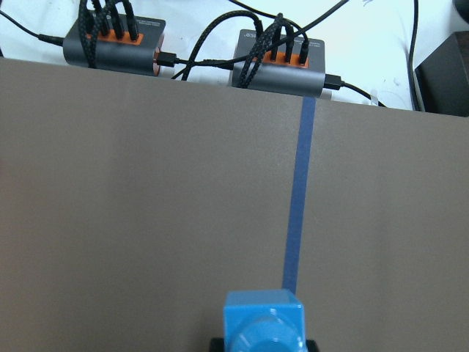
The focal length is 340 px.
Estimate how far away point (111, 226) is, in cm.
23.8
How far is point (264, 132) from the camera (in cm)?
25.6
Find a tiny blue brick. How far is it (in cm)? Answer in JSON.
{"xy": [264, 320], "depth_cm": 13.8}
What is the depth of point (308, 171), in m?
0.25
